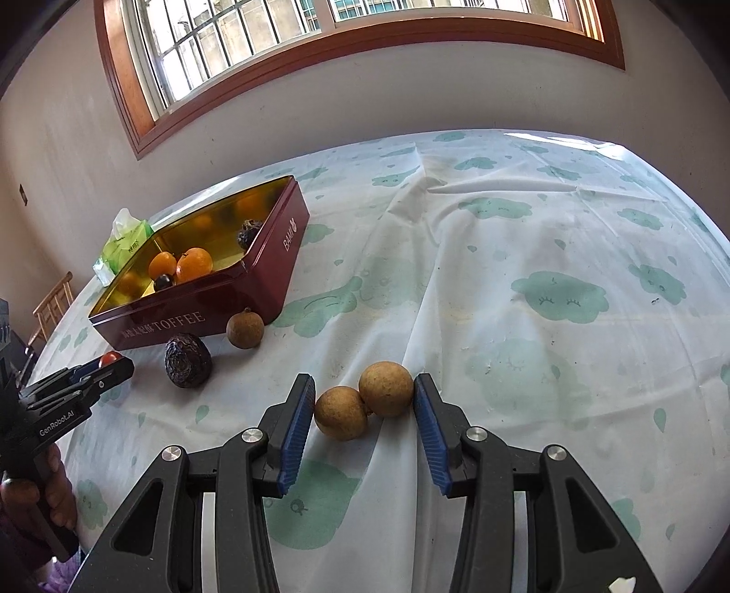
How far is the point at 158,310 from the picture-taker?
6.91 inches

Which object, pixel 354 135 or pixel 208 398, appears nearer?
pixel 208 398

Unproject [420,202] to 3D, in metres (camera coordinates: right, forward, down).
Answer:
(0.055, 0.252, -0.104)

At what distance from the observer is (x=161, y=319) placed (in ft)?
0.601

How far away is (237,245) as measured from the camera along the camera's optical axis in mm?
296

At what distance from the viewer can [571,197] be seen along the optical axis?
0.220m

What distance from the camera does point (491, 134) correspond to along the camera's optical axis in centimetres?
41.8

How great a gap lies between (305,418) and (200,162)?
0.907 metres

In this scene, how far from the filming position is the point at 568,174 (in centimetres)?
26.4

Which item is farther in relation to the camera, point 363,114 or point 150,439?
point 363,114

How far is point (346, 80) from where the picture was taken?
487 millimetres

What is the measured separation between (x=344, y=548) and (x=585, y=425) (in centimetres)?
11.8

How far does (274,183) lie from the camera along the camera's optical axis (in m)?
0.279

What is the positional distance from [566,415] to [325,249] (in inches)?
8.48

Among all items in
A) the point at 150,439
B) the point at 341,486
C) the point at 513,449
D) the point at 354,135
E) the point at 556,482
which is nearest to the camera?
the point at 556,482

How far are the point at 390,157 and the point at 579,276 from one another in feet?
1.140

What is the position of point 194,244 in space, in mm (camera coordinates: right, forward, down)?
(-234, 329, -92)

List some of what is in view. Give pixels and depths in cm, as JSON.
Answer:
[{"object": "wrinkled dark fruit", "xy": [188, 361], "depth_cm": 15.2}]
